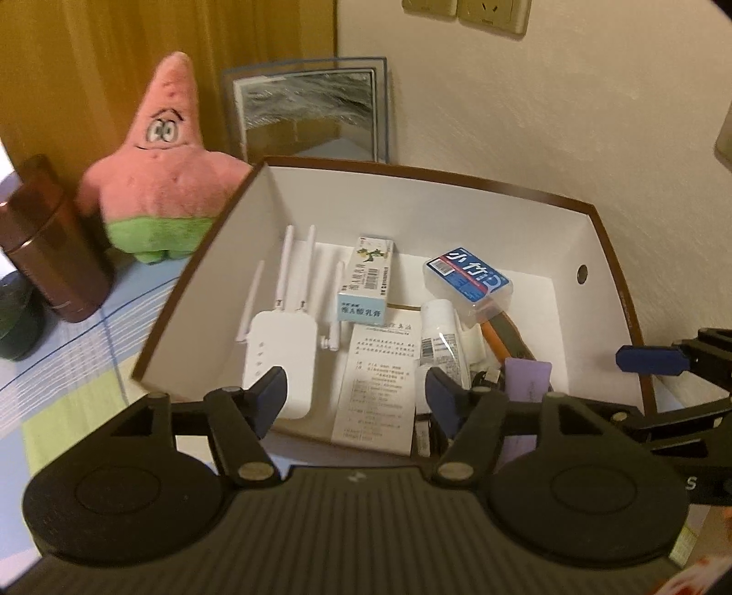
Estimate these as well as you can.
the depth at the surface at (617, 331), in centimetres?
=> roughly 21.6 centimetres
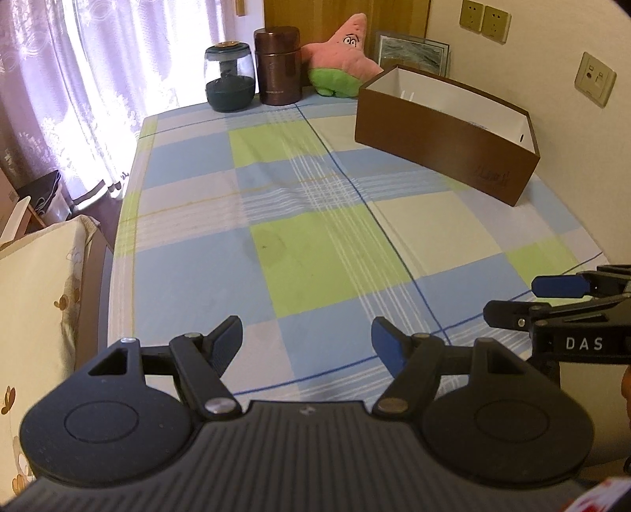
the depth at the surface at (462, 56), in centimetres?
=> roughly 59.5 centimetres
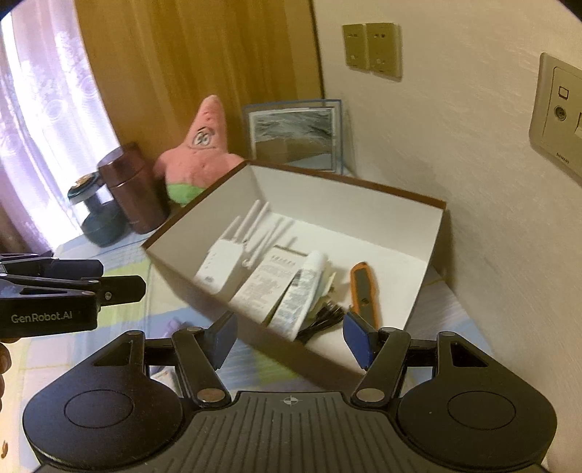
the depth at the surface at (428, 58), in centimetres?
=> roughly 23.5 centimetres
